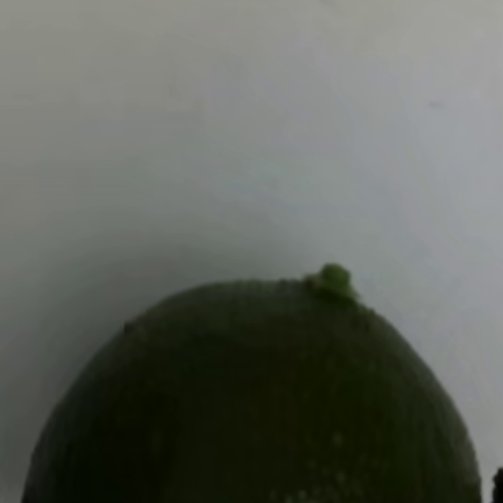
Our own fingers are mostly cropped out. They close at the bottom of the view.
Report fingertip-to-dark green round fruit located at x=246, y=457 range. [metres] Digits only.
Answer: 0.034
